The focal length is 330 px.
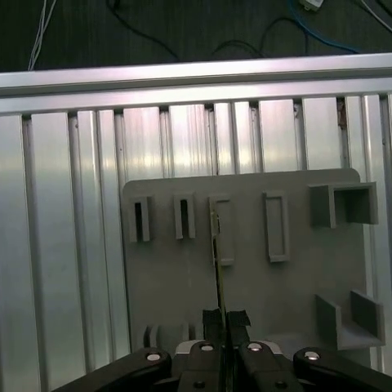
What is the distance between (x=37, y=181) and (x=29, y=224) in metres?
0.038

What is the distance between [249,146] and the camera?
11.27 inches

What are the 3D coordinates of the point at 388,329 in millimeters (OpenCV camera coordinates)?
(175, 121, 285)

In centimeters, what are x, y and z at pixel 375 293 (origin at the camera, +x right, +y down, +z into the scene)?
(16.2, 8.8, 28.5)

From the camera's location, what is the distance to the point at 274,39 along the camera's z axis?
1.150 metres

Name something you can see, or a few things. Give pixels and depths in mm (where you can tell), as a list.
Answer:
- ram [217, 252]
- grey fixture plate [295, 286]: 277 mm

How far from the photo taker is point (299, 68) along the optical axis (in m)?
0.286

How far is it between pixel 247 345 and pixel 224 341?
15 mm

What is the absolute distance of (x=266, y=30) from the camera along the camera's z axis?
1.150m

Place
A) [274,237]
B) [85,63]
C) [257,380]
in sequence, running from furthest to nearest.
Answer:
1. [85,63]
2. [274,237]
3. [257,380]

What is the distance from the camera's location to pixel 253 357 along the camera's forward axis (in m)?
0.103

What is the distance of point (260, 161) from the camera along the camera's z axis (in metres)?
0.286

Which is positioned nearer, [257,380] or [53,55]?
[257,380]

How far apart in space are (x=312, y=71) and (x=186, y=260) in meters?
0.201

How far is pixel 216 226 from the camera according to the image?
0.265 metres

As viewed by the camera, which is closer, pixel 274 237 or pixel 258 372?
pixel 258 372

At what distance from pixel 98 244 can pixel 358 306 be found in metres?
0.227

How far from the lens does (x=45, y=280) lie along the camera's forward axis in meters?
0.281
